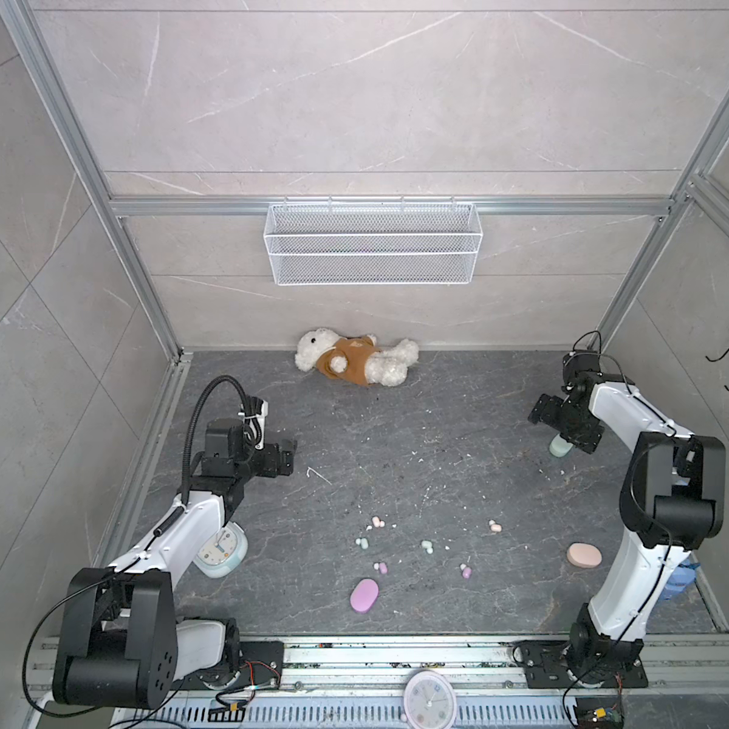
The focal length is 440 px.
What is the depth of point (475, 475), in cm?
98.6
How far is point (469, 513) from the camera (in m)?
0.93
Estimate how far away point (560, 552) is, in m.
0.88
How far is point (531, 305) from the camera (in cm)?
116.1
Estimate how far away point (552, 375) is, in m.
1.18
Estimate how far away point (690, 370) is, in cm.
94.7
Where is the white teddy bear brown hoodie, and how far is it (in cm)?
(358, 358), 109.2 cm
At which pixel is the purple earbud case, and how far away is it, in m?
(365, 593), 0.808 m
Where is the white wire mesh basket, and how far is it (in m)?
(326, 249), 0.958 m
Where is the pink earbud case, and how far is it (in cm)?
(579, 554), 85.6 cm
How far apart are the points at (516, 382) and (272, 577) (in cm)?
75.4
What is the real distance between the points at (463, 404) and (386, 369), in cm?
23.3
